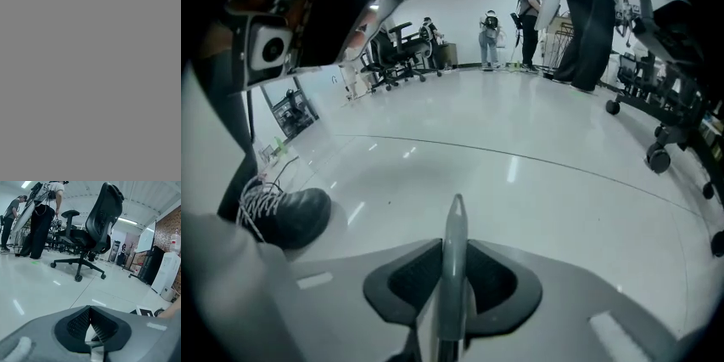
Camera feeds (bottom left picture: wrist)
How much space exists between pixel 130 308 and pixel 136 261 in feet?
8.323

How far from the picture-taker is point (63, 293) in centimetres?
37.9

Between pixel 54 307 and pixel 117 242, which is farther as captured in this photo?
pixel 117 242

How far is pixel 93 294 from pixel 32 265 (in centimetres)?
82.3

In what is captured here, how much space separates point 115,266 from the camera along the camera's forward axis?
2727 millimetres

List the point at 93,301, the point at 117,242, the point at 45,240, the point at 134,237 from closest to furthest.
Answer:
1. the point at 93,301
2. the point at 45,240
3. the point at 134,237
4. the point at 117,242

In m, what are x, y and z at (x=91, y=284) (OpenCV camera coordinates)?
(0.012, 0.122, 0.604)

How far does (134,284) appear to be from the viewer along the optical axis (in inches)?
37.53

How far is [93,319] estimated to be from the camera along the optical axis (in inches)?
3.44

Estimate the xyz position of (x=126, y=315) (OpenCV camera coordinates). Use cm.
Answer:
(4.5, 5.3, 6.2)

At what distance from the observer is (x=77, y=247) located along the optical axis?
2.274 feet

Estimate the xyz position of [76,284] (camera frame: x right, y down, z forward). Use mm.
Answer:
(-117, 114, 522)

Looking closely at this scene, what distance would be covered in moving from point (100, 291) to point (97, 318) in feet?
1.483

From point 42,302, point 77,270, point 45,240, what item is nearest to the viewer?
point 42,302

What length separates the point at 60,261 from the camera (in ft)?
2.364

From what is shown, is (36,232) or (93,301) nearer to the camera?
(93,301)

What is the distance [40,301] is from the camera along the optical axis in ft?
0.843

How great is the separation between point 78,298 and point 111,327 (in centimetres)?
35.3

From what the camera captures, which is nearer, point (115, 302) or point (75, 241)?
point (115, 302)

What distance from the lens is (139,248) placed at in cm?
192.3

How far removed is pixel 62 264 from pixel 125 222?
429.2cm

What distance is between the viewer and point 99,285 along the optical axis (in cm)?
61.5

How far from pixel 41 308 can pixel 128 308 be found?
1.752 feet
